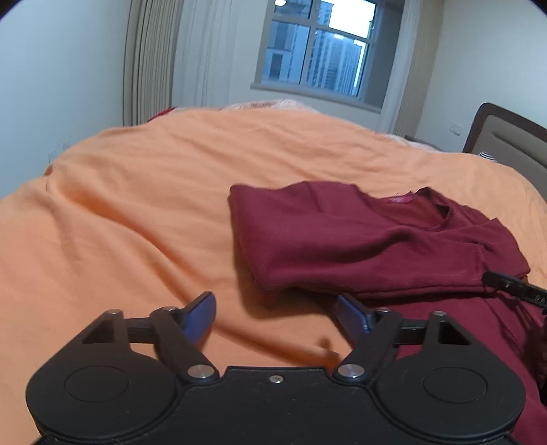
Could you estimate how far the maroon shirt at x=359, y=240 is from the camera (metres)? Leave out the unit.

0.25

